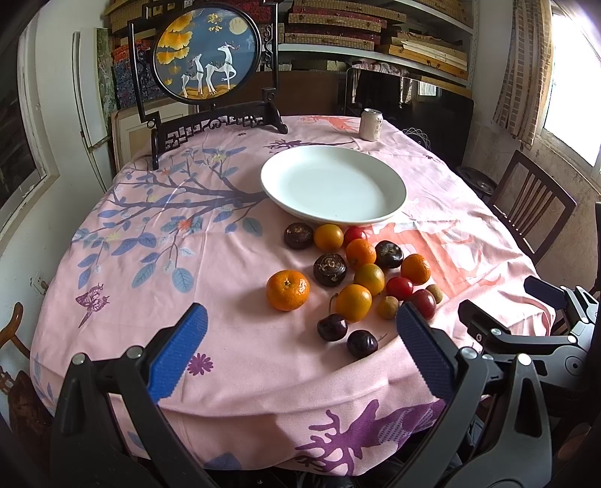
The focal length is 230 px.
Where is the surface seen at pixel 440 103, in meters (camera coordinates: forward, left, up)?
(1.097, -0.897, 0.864)

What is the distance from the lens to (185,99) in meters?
0.47

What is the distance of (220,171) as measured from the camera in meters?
0.45

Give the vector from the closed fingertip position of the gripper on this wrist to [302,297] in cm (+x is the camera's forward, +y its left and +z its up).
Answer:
(9.6, -0.2, -2.5)

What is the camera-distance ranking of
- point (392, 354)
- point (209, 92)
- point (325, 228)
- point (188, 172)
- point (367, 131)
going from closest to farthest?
point (392, 354)
point (325, 228)
point (188, 172)
point (209, 92)
point (367, 131)

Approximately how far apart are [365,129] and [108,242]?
676mm

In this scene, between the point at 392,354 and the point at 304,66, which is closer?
the point at 392,354

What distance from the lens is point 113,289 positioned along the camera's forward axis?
0.766 ft

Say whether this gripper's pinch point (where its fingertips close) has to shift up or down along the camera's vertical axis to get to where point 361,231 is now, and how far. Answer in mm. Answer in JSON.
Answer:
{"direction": "up", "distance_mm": 43}

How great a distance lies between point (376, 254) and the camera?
10.52 inches

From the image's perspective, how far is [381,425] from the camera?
0.473ft

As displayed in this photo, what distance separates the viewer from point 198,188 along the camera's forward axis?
0.41 meters

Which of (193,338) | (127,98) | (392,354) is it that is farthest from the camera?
(127,98)

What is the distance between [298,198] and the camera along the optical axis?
1.226 ft

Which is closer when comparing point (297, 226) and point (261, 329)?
point (261, 329)

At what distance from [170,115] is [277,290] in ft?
4.47

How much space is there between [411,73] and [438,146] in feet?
1.79

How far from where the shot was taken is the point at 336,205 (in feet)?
1.20

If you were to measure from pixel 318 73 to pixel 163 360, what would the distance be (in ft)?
4.57

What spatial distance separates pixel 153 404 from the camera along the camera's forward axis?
0.137ft

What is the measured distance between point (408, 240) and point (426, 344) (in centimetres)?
27.4

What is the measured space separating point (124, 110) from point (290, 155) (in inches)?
54.14

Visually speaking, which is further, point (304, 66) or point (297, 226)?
point (304, 66)

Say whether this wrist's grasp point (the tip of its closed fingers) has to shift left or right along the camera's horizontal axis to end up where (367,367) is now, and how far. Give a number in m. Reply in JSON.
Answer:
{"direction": "right", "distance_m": 0.056}

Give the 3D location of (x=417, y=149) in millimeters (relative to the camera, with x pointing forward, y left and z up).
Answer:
(576, -339, 258)

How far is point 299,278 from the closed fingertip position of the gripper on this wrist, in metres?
0.10

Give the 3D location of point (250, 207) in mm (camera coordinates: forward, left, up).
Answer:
(365, 80, 50)
